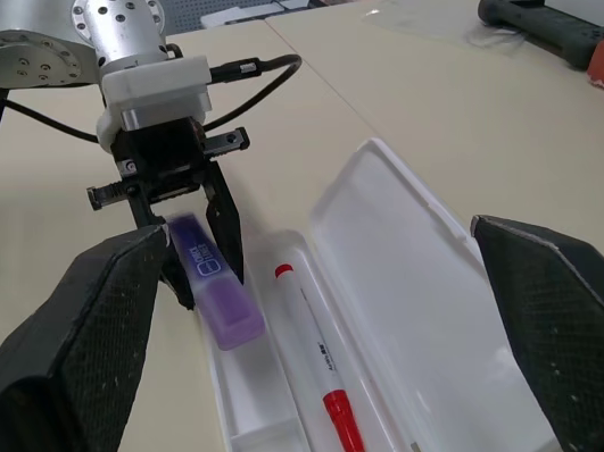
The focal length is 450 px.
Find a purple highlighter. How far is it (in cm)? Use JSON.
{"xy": [232, 316], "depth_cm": 24.3}
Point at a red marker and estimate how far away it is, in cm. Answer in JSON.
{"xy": [336, 401], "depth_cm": 25.3}
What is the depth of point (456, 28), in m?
0.680
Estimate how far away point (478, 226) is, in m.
0.101
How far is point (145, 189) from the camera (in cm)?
25.6
